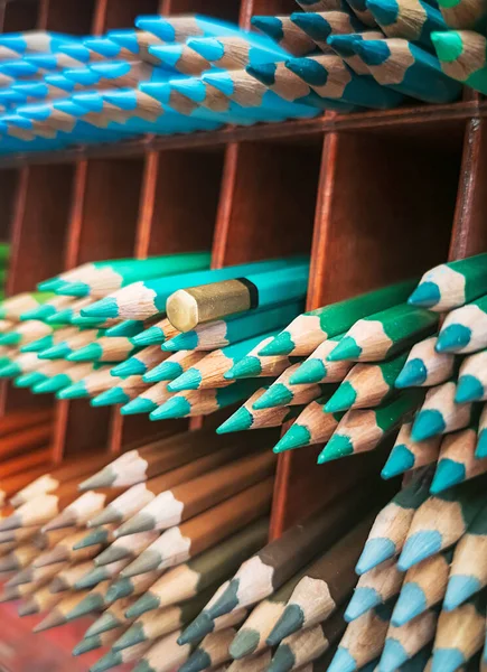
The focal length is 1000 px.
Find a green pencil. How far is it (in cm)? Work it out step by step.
Position in the image: (334, 320)
Endpoints: (261, 354), (414, 282)
Size in pixels = √((414 − 261)² + (354 − 282)²) = 169 px
Real size ≈ 3.4 cm
Depth = focal length × real size ÷ size in pixels = 1000 × 3.4 ÷ 169 = 20.1 cm
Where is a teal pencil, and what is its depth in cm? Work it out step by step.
Position in the image: (165, 287)
Endpoints: (82, 314), (301, 258)
Size in pixels = √((301 − 82)² + (314 − 258)²) = 226 px
Real size ≈ 4.8 cm
Depth = focal length × real size ÷ size in pixels = 1000 × 4.8 ÷ 226 = 21.2 cm
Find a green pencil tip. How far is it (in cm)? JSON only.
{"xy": [171, 409], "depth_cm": 20.6}
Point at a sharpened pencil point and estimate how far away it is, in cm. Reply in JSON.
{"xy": [419, 548], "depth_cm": 17.5}
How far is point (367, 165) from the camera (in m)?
0.227
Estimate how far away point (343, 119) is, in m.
0.217
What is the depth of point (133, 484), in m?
0.223
